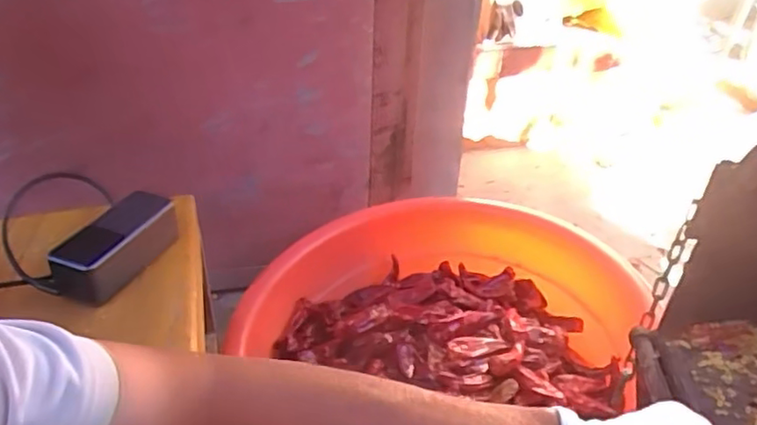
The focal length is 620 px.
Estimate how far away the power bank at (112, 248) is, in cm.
62.3
